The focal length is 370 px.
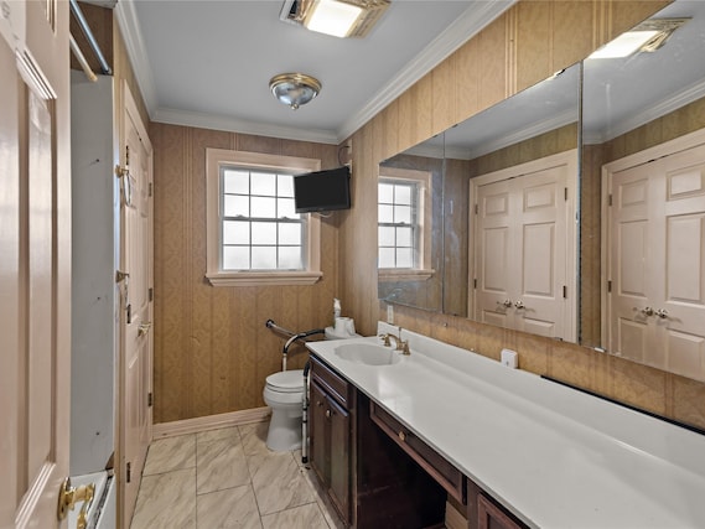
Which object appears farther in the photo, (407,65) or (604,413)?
(407,65)

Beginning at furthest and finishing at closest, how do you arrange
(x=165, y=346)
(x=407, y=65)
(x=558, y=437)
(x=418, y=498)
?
(x=165, y=346) > (x=407, y=65) > (x=418, y=498) > (x=558, y=437)

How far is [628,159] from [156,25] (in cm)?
209

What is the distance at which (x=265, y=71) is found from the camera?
2.23 metres

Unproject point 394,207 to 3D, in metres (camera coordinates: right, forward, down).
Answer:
(0.27, 2.47, -0.38)

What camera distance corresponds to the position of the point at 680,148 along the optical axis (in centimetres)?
107

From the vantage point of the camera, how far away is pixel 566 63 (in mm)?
1385

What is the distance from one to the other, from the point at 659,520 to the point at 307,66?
93.9 inches

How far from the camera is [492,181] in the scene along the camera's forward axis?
1724 millimetres

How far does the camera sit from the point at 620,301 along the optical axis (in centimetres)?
122

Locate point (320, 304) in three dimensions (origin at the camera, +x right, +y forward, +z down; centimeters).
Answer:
(-30, 332, 36)

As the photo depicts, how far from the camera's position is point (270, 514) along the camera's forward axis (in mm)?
2007

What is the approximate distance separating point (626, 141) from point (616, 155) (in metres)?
0.04

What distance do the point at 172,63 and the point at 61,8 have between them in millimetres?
1685

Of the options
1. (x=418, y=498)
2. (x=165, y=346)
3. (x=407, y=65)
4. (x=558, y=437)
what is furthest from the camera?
(x=165, y=346)

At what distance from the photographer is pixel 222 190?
3034 millimetres

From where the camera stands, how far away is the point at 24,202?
1.59 feet

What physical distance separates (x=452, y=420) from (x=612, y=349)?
57cm

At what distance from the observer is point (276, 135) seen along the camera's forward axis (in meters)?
3.14

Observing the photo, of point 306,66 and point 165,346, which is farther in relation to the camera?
point 165,346

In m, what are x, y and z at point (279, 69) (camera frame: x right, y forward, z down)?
(-0.45, 2.22, -1.17)

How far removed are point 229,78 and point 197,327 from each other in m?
1.86

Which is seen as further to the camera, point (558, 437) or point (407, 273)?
point (407, 273)
